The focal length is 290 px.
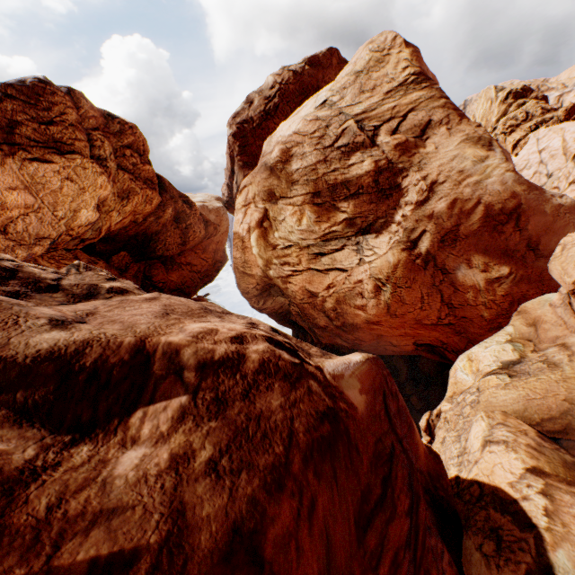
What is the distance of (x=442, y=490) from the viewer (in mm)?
8883

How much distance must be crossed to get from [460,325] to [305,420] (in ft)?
63.7

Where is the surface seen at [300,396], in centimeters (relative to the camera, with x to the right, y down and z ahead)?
(23, 189, 497)

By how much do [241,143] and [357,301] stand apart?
35.2m

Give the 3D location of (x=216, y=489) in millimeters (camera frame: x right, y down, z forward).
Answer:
(-880, 2484, 3541)

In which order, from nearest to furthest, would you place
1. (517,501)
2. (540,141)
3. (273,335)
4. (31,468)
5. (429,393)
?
1. (31,468)
2. (273,335)
3. (517,501)
4. (429,393)
5. (540,141)

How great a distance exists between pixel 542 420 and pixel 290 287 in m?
17.3

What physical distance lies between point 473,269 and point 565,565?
16638 mm

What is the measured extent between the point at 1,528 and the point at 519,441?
11.4 metres

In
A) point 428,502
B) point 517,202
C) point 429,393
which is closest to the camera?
point 428,502

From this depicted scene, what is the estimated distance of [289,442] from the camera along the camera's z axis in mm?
4285

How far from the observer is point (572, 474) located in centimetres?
715

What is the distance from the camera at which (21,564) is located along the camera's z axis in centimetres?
267

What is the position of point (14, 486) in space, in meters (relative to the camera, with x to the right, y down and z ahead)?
(-2.88, 2.10, 3.04)

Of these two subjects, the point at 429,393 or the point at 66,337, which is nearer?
the point at 66,337

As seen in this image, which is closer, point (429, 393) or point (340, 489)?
point (340, 489)

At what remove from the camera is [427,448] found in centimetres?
965

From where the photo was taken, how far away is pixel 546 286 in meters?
18.1

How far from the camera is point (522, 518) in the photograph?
266 inches

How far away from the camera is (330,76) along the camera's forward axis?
45.2 m

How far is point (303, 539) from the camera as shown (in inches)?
146

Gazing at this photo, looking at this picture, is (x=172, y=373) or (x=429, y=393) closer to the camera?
(x=172, y=373)

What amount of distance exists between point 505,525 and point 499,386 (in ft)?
22.3
